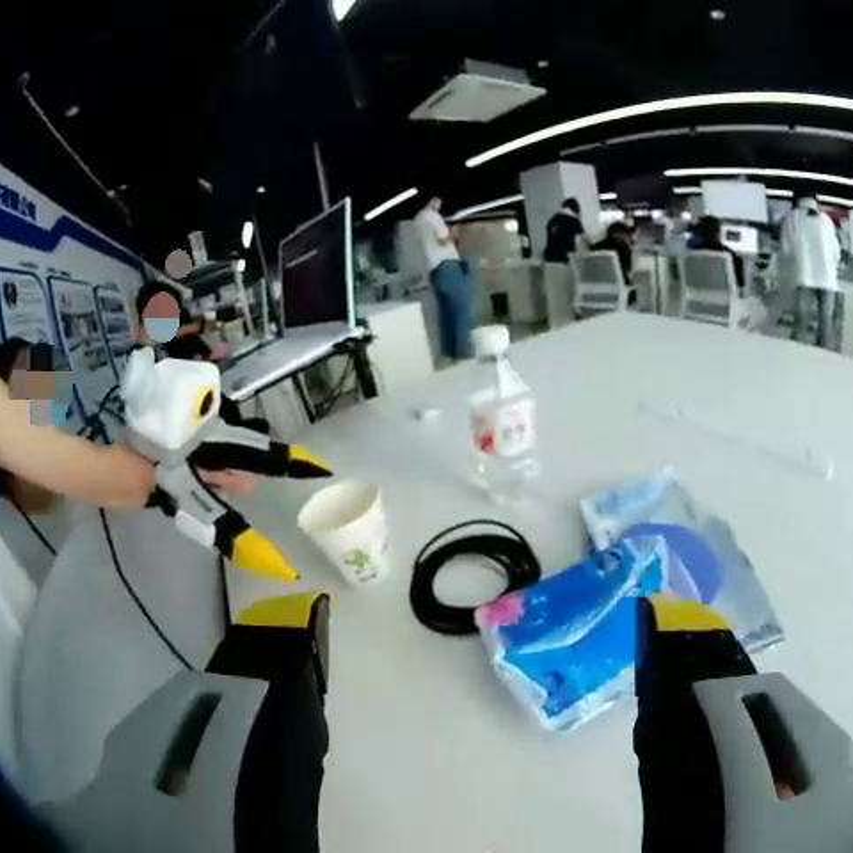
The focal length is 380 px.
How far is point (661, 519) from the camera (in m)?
0.303
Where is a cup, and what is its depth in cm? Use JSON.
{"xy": [356, 551], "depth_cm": 28.1}
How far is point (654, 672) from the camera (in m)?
0.065
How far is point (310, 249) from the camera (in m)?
0.652
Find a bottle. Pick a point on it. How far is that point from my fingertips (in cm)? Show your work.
Where the fingertips would meet: pixel (506, 587), depth ≈ 12.8 cm
Bottle: pixel (502, 409), depth ≈ 33.0 cm
Forward = object depth - fingertip depth = 33.0 - 12.8 = 20.2 cm
Right of the fingertips ≈ 1.2 cm
Down from the fingertips ≈ -7.7 cm
Total distance = √(forward² + right² + down²) = √(20.2² + 1.2² + (-7.7)²) = 21.7 cm
